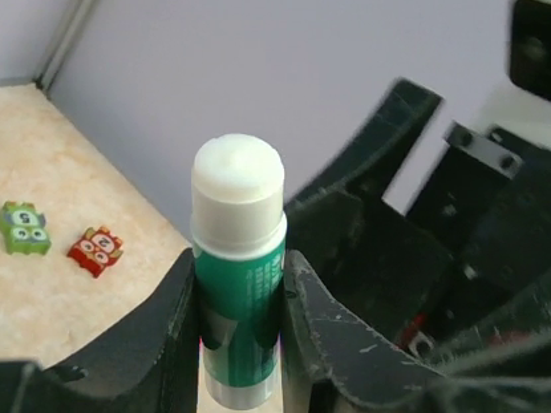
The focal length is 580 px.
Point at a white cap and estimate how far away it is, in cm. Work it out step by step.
Position in the image: (238, 190)
Edge pixels: (237, 134), (237, 258)
Size in pixels = 258 − 134 = 124 px
Real size ≈ 2.4 cm
Depth = focal length × real size / size in pixels = 580 × 2.4 / 124 = 11.2 cm
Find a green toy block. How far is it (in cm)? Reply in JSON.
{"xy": [24, 227], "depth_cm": 68.1}
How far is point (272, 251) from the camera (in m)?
0.11
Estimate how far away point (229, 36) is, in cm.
85.0
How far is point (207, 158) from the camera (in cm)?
10.8
